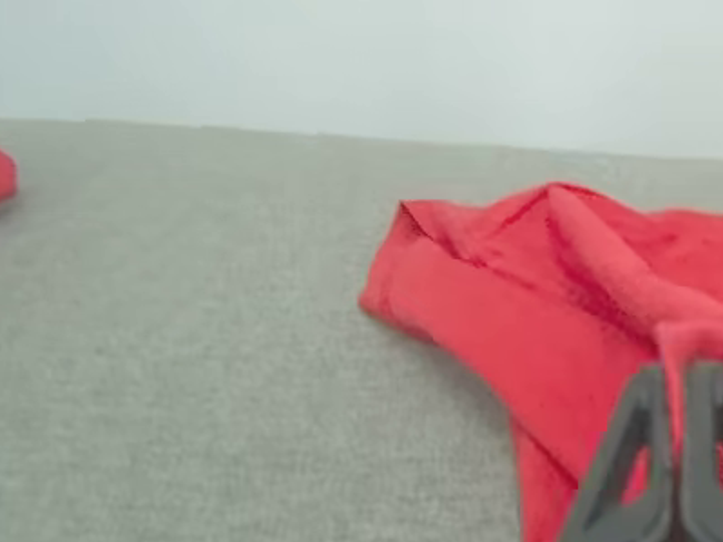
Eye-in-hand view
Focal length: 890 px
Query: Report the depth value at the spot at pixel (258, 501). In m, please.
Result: 0.242 metres
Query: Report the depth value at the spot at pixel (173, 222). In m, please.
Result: 0.385 metres
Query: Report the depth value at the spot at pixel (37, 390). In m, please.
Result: 0.292 metres
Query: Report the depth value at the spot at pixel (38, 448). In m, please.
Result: 0.269 metres
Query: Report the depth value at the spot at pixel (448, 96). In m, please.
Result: 0.628 metres
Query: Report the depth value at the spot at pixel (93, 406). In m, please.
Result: 0.283 metres
